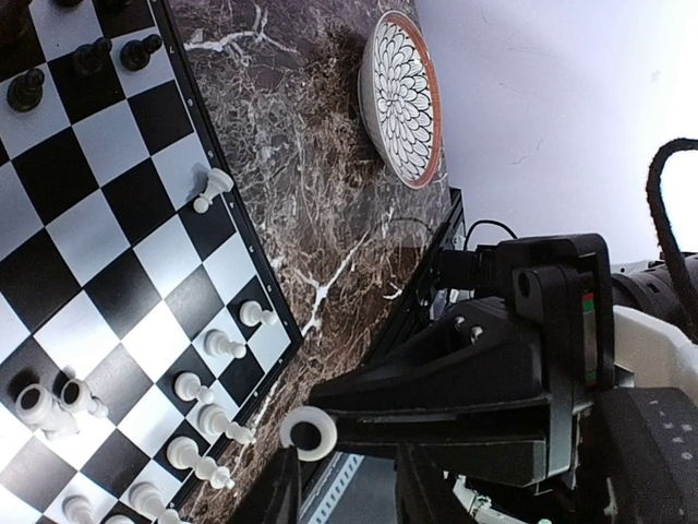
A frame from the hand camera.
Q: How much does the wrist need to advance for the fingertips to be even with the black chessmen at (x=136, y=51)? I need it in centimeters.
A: 10.2 centimeters in the pointing direction.
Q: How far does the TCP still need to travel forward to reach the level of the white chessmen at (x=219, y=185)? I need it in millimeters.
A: 127 millimeters along the approach axis.
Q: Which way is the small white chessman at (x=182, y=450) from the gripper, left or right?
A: Should be left.
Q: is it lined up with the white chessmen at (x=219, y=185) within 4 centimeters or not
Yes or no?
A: no
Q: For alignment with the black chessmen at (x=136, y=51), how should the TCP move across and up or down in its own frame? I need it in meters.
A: To center the black chessmen at (x=136, y=51) on the tool axis, the gripper moves 0.097 meters to the left and 0.121 meters up.
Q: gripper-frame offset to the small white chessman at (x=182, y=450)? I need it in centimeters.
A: It's 8.9 centimeters to the left, 7.8 centimeters down and 5.6 centimeters forward.
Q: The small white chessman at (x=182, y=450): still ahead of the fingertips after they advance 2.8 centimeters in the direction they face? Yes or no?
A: yes
